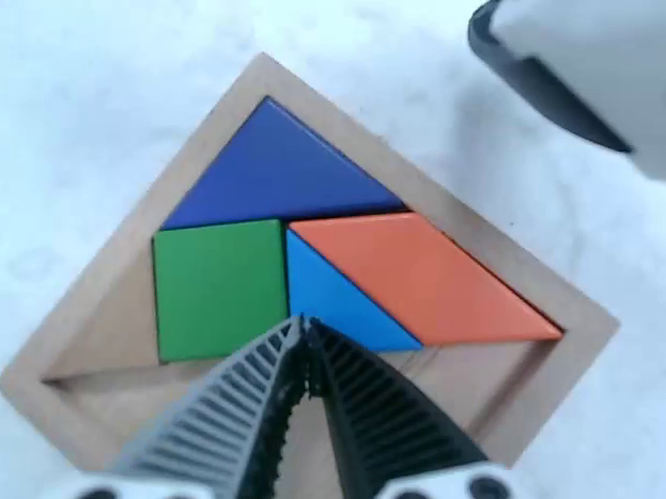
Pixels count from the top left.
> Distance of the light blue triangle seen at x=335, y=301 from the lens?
12.4 centimeters.
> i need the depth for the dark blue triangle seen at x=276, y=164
13.0 centimeters.
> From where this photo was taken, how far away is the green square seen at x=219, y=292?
12.8 centimeters.
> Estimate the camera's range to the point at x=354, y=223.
12.5 centimeters.
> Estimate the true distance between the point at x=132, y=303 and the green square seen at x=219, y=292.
2.7 centimeters.
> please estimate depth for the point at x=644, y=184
12.9 centimeters.
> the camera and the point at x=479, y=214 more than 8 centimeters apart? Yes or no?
Yes.
